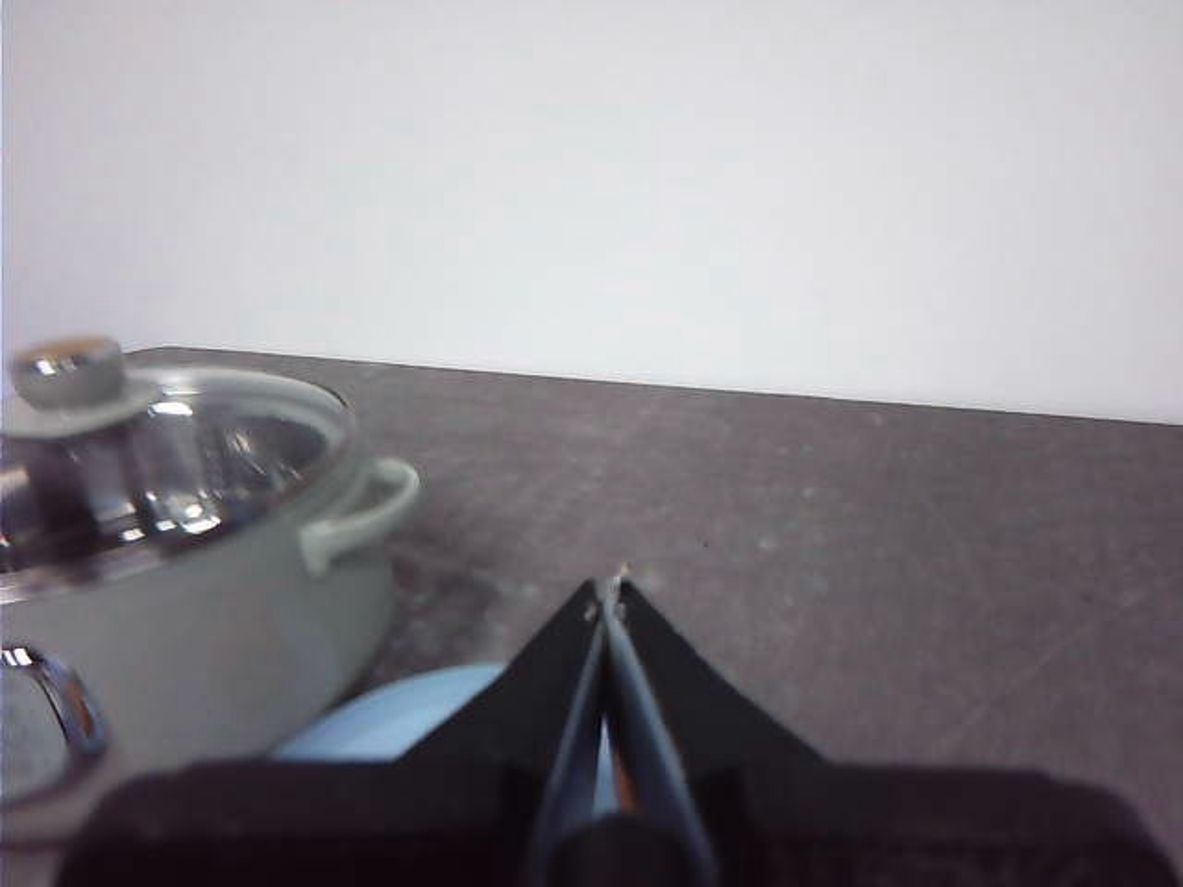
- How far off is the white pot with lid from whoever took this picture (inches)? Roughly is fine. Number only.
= 13
